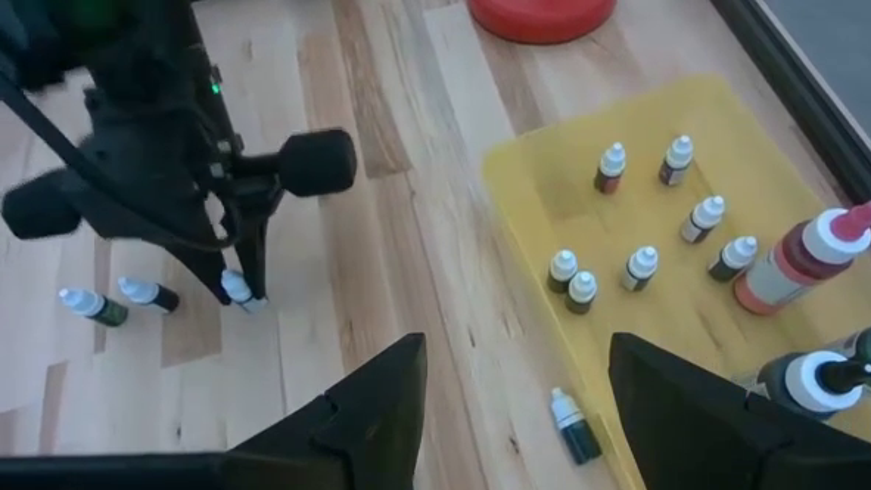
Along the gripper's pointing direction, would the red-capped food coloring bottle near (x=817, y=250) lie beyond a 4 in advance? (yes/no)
Yes
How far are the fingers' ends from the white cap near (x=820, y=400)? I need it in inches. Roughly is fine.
7 in
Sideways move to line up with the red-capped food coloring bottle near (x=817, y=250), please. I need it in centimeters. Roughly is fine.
17 cm to the right
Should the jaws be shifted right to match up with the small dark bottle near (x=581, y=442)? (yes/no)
Yes
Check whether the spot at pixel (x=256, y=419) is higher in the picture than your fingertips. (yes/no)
No
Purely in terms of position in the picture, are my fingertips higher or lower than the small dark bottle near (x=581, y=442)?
Higher
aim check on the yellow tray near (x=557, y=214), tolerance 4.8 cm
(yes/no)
No
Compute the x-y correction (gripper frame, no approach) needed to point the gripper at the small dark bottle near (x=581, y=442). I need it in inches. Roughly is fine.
2 in to the right, then 6 in down
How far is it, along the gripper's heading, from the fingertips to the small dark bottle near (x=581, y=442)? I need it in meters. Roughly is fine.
0.14 m
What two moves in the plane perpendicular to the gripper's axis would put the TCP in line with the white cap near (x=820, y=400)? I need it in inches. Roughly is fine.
6 in to the right, then 3 in down
